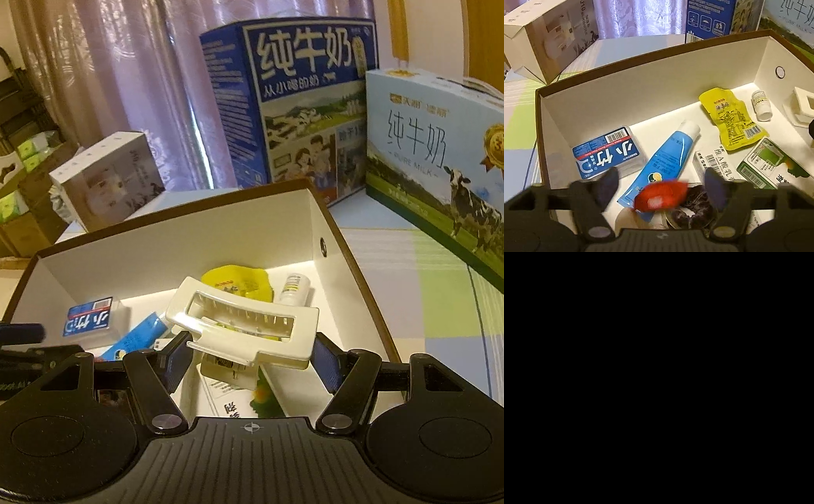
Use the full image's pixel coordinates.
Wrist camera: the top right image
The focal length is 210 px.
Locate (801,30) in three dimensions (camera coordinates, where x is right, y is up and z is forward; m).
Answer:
(0.298, 0.202, 0.345)

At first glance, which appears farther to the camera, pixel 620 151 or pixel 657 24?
pixel 657 24

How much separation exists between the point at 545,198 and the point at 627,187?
0.173 metres

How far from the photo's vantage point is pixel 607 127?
273 millimetres

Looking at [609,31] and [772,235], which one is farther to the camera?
[609,31]

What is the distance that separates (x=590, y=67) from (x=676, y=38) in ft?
0.626

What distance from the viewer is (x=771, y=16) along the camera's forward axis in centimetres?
38.0

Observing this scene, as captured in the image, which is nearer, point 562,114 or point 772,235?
point 772,235

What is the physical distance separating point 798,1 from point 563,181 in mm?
490

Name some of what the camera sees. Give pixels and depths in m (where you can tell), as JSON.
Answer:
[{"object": "brown box", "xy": [657, 53], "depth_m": 0.221}, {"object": "yellow pouch", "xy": [731, 118], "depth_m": 0.287}, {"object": "red packet", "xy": [661, 197], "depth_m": 0.206}, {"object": "blue tin", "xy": [608, 153], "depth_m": 0.242}, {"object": "white carton", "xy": [551, 30], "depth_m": 0.309}, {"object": "dark hair tie", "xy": [694, 210]}]

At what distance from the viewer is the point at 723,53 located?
264 mm

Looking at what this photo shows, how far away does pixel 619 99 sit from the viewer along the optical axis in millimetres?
250

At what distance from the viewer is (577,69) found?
386mm

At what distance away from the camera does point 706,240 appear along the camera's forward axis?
5.8 centimetres

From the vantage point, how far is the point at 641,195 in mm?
214

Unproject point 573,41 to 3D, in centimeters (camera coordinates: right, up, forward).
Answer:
(-16.9, 16.5, 37.7)

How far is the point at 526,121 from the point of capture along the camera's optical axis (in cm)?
30.4

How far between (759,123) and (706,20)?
0.614ft
